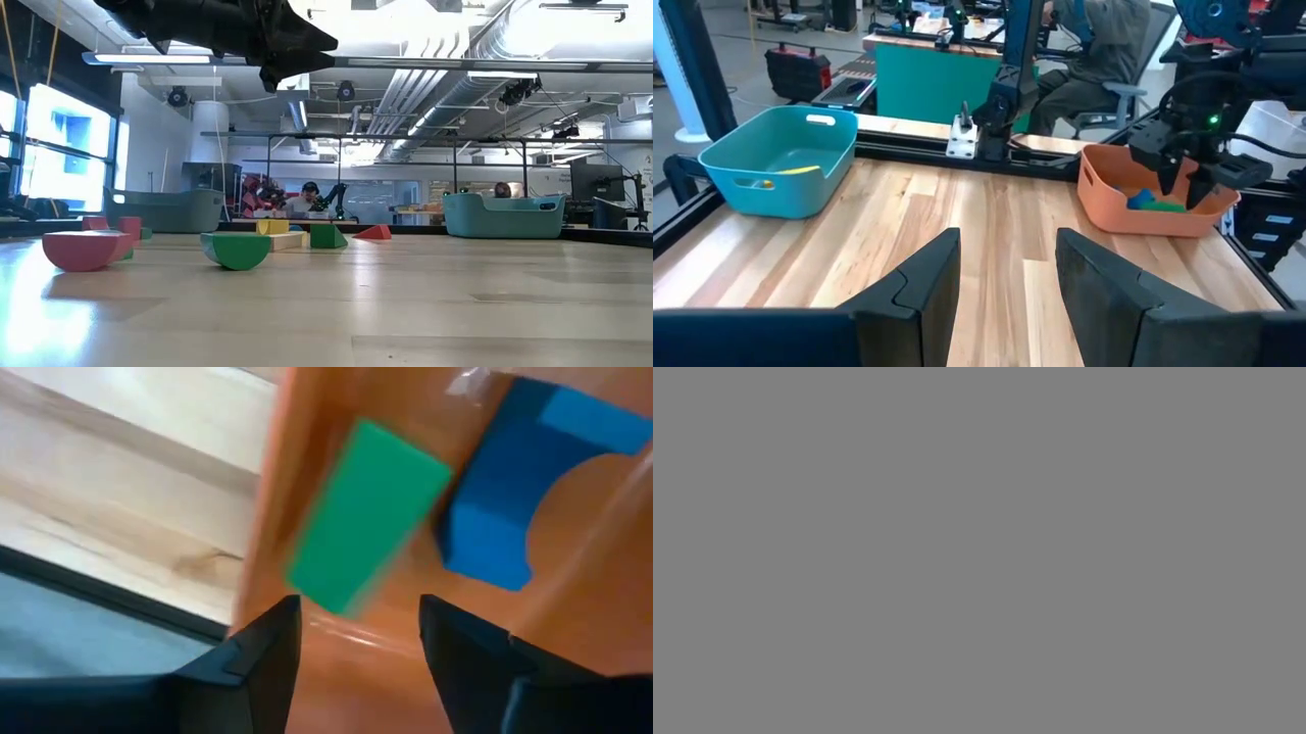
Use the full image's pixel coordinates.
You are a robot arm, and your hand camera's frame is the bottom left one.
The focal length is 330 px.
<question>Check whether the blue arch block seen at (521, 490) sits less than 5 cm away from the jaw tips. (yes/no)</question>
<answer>no</answer>
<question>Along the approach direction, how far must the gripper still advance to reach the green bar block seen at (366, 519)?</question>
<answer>0.009 m</answer>
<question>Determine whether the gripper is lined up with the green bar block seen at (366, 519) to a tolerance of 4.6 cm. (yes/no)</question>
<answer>yes</answer>
